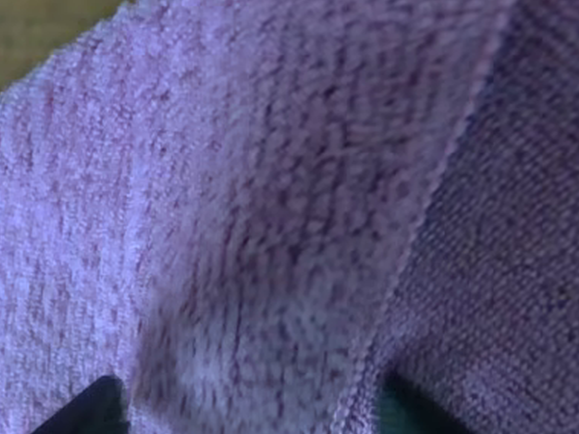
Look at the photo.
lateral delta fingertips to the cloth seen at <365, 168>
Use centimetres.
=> 2.0 cm right.
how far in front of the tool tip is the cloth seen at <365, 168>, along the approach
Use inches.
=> 0.3 in.
